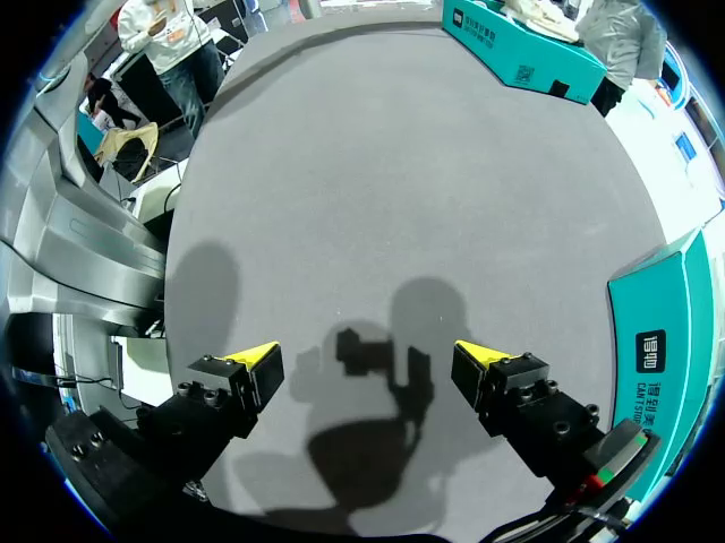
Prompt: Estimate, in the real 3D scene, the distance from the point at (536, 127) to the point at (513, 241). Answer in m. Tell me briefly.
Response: The estimated distance from the point at (513, 241) to the point at (536, 127) is 0.244 metres.

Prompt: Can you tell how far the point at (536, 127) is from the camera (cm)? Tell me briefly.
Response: Measured from the camera, the point at (536, 127) is 28.6 centimetres away.

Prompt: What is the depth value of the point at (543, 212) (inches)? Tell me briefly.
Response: The z-distance from the camera to the point at (543, 212) is 9.6 inches.

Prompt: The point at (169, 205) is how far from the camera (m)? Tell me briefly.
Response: The point at (169, 205) is at a depth of 0.572 metres.

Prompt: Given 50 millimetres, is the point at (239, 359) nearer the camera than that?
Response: No.

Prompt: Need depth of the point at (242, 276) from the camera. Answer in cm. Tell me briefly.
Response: The point at (242, 276) sits 24.9 centimetres from the camera.

